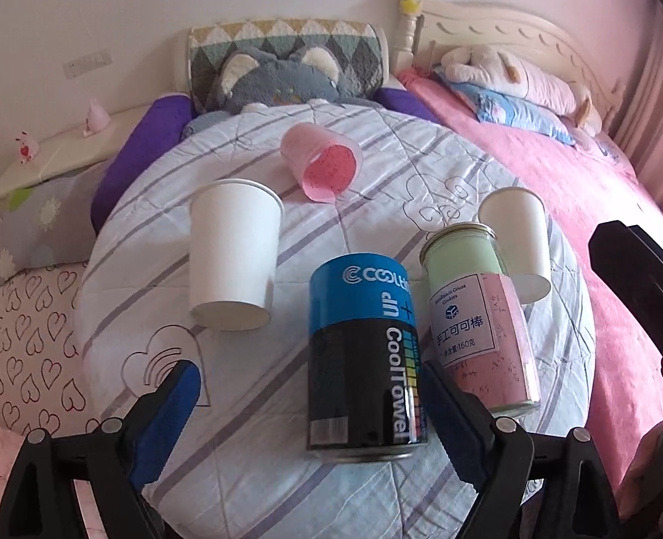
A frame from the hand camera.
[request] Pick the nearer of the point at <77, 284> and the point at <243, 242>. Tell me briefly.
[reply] Should be the point at <243, 242>.
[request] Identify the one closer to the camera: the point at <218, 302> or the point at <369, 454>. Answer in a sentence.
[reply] The point at <369, 454> is closer to the camera.
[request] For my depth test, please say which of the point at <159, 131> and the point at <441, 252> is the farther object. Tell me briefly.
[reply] The point at <159, 131>, I'd say.
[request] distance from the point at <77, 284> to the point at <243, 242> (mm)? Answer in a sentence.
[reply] The distance is about 851 mm.
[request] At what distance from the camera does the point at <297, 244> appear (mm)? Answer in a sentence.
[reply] It's roughly 253 mm from the lens.
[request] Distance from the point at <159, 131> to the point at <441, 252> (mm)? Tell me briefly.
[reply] 781 mm
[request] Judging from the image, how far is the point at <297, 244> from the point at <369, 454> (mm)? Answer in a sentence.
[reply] That's roughly 178 mm.
